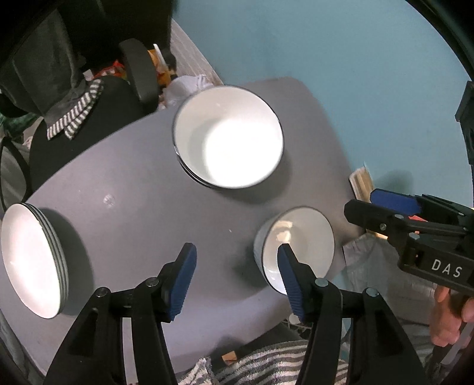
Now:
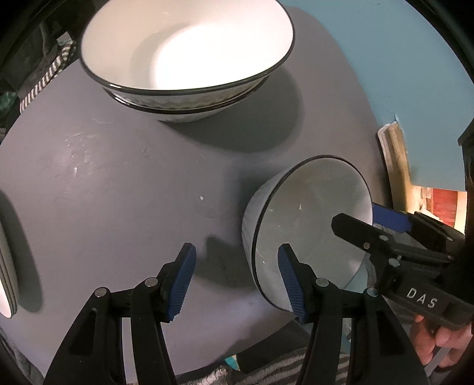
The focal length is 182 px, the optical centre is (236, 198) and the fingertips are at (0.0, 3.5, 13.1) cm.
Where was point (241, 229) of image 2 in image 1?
[253, 248]
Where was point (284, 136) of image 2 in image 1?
[279, 191]
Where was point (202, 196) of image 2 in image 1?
[230, 229]
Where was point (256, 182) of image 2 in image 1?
[262, 220]
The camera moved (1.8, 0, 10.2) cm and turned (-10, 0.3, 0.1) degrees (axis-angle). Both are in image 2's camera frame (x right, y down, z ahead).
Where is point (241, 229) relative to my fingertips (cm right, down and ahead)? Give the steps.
In image 1: (253, 248)
Lens distortion: too large to triangulate
Depth ~ 13.7 cm
Right of the camera = (x - centre x) * depth / focal length = (241 - 236) * 13.7 / 182 = 0.4 cm
Down from the camera = (y - centre y) * depth / focal length = (229 - 198) * 13.7 / 182 = 2.3 cm
From the fingertips = (right, down, depth) - fingertips = (0.4, 2.3, 13.7) - (0.0, 3.5, 13.1) = (0.4, -1.2, 0.6) cm
Between the fingers? maybe
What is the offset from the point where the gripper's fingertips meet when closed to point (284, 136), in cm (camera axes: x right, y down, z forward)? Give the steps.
In image 1: (279, 191)
Lens distortion: too large to triangulate
Depth ~ 14.5 cm
Right of the camera ~ 4.1 cm
Down from the camera ~ -5.3 cm
From the fingertips = (right, down, depth) - fingertips = (4.1, -5.3, 14.5) - (0.0, 3.5, 13.1) = (4.1, -8.8, 1.4) cm
Between the fingers? no
